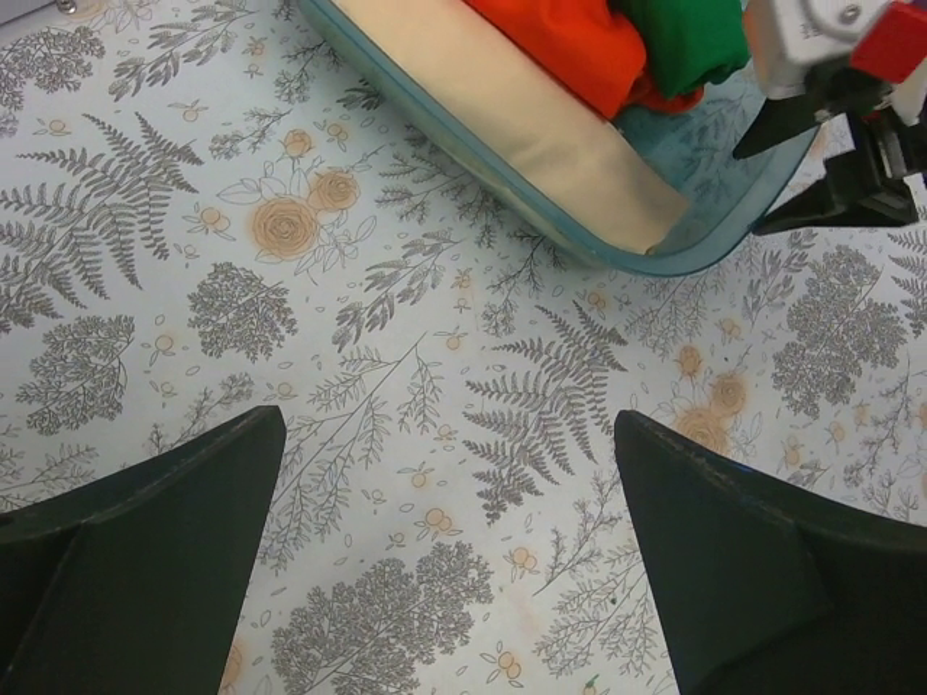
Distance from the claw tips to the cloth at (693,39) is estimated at 305mm.
